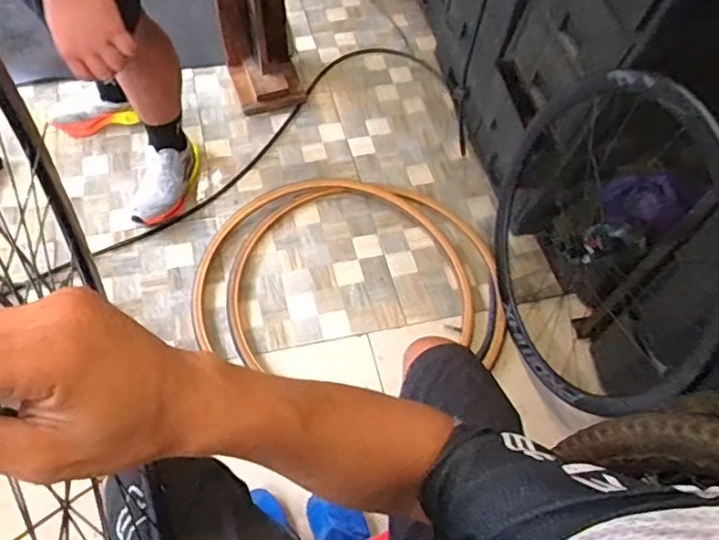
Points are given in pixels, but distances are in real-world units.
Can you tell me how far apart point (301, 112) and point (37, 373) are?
1.51 m

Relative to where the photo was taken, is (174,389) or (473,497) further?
(473,497)

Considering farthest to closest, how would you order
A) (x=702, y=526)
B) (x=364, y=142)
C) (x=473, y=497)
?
1. (x=364, y=142)
2. (x=473, y=497)
3. (x=702, y=526)

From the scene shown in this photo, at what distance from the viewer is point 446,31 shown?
5.787 ft

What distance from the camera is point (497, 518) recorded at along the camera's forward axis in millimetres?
344

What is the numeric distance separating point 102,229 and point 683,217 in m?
1.29

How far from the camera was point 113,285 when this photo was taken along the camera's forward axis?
1321mm

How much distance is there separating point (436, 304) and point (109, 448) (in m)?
1.16

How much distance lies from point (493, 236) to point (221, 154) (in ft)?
2.46

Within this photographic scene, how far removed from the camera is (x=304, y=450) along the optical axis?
1.120 ft

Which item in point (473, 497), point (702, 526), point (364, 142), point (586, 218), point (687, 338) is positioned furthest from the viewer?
point (364, 142)

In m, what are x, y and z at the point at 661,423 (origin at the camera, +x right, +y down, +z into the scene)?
(0.390, 0.199, 0.783)

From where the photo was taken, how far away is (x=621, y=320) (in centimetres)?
114.1

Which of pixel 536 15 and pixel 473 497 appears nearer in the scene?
pixel 473 497

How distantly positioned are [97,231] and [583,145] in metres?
1.13

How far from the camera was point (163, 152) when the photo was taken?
4.569 feet

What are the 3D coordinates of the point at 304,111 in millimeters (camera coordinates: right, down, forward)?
(-158, -452, 1660)

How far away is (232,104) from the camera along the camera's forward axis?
167.6 centimetres

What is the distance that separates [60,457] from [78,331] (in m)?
0.05

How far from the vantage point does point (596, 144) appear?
109.8 centimetres

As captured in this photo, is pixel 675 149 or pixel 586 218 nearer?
pixel 675 149

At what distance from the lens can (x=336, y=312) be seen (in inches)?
52.84

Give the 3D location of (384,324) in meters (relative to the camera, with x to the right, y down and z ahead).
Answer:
(0.055, 0.125, 1.347)
